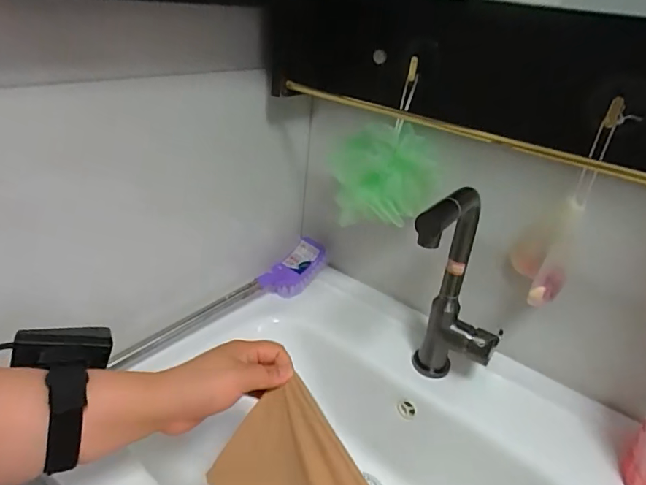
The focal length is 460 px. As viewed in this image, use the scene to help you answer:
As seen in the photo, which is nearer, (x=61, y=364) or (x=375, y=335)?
(x=61, y=364)

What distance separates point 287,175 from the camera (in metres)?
0.729

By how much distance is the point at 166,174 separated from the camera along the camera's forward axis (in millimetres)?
737

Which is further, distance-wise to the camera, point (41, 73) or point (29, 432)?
point (41, 73)

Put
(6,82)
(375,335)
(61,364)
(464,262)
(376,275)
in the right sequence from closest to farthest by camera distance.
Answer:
(61,364) → (6,82) → (464,262) → (375,335) → (376,275)

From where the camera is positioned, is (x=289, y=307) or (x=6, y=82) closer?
(x=6, y=82)

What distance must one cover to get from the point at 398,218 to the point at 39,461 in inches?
17.32

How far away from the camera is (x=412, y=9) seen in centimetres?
48.5

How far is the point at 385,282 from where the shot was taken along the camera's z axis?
777 millimetres

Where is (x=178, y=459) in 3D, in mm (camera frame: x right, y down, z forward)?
(-170, 255, 540)

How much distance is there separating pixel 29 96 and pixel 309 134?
348mm

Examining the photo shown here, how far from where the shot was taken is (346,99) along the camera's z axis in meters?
0.548

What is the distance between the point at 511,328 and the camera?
60.9 cm

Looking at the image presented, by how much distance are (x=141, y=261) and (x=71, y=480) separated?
430 mm

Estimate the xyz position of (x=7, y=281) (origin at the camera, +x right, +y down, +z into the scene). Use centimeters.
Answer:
(-33.0, 4.1, 48.0)

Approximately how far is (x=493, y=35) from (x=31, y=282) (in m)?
0.558

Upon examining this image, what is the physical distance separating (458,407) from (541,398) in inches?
4.18

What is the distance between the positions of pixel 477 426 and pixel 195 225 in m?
0.541

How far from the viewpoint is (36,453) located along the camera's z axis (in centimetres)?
31.4

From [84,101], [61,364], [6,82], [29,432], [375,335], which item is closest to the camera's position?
[29,432]

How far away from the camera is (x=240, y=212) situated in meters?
0.787

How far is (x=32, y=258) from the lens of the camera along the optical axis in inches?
18.97

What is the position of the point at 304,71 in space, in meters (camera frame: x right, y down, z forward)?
(-0.026, -0.230, 0.617)
